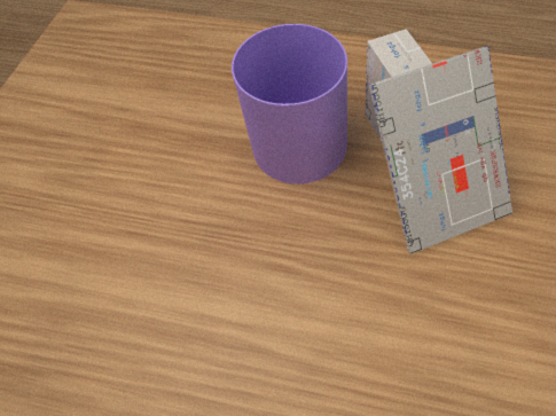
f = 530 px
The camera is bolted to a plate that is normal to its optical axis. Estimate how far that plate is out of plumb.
Approx. 57°.
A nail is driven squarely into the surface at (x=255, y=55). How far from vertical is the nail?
Approx. 90°.
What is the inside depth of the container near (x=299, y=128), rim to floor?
Approx. 112mm.
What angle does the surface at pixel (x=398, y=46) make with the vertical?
Approx. 90°.
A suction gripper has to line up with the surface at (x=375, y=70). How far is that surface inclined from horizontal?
Approx. 90°.
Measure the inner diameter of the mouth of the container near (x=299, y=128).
Approx. 97mm.
